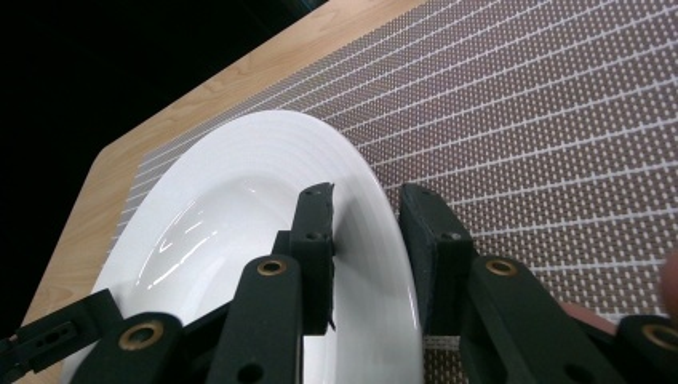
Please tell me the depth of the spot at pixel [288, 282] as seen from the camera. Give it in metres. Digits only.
0.064

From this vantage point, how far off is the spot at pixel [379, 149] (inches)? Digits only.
6.3

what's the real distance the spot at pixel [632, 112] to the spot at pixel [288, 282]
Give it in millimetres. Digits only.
113

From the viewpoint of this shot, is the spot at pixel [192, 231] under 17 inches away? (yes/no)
Yes

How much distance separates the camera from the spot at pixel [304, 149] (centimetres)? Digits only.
12.3

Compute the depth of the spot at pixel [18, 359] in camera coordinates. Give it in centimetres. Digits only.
15.7

